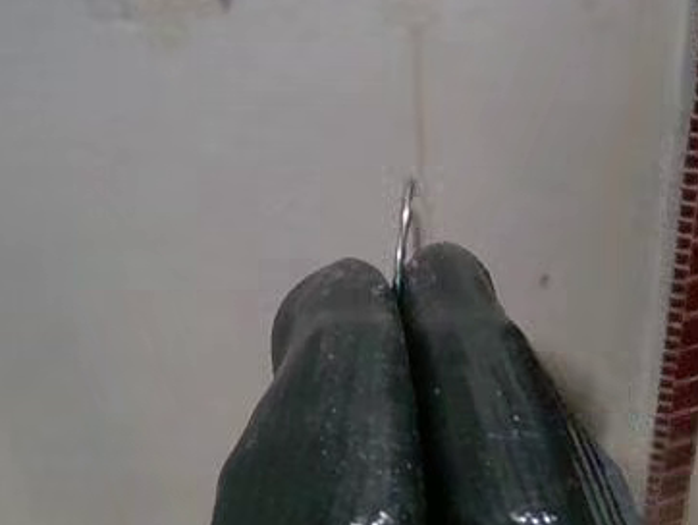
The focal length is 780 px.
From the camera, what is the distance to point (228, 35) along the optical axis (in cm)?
67.7

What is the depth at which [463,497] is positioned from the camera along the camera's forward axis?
0.06 meters

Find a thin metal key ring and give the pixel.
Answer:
(407,238)

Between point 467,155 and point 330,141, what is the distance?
0.15 m

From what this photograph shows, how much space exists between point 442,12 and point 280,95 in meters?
0.17

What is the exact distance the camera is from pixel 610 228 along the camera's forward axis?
87.5cm

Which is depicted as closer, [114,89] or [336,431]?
[336,431]

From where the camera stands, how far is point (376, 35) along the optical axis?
0.72 meters

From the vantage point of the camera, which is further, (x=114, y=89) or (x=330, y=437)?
(x=114, y=89)

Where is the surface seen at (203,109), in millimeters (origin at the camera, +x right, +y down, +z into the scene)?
(-132, -139, 697)

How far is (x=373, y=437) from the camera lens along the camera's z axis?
0.06 meters

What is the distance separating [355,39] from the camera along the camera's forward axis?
0.71m

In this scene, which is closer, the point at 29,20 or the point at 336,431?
the point at 336,431

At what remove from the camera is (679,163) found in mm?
851

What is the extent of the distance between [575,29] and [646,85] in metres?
0.11

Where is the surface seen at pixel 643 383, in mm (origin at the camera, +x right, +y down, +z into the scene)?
(358, 146, 971)

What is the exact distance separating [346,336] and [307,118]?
67.2cm

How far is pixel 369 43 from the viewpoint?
716 millimetres
